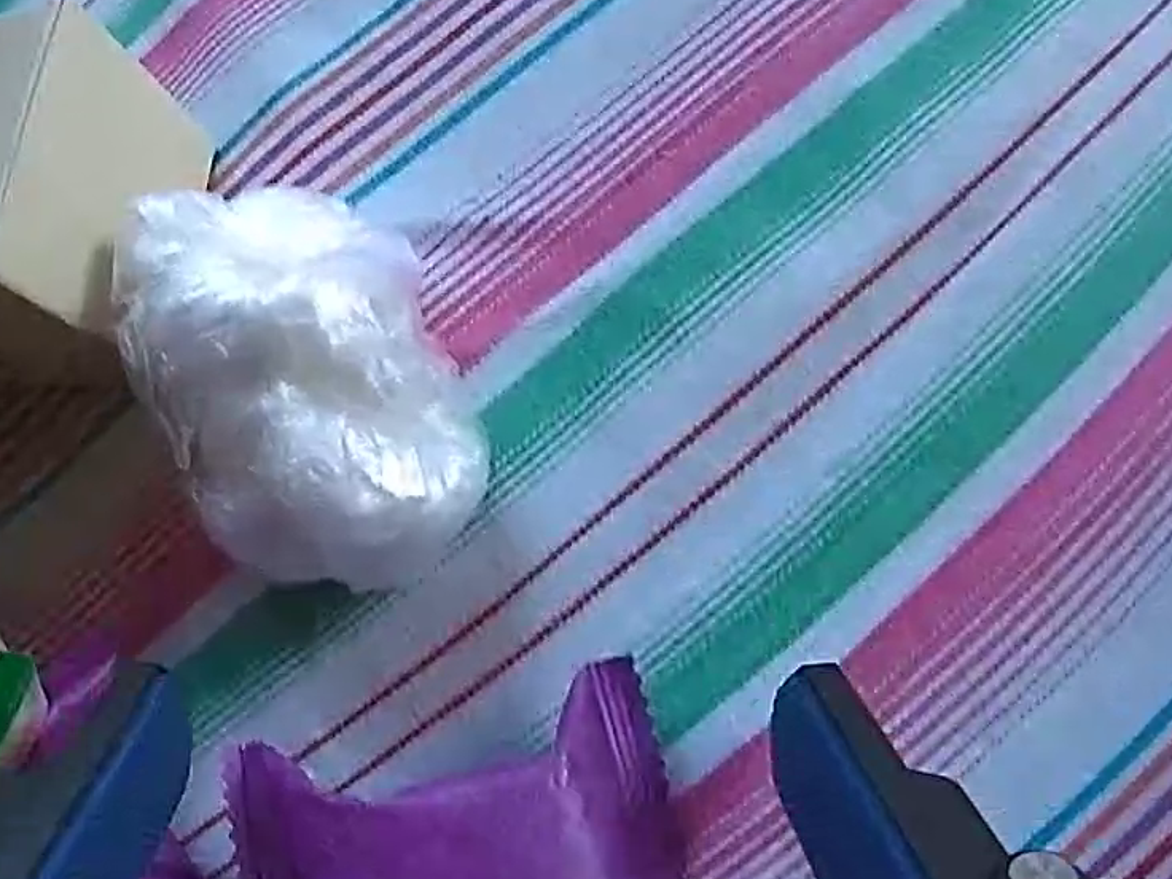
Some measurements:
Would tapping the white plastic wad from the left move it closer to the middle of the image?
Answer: Yes.
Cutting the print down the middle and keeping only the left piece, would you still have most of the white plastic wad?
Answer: Yes.
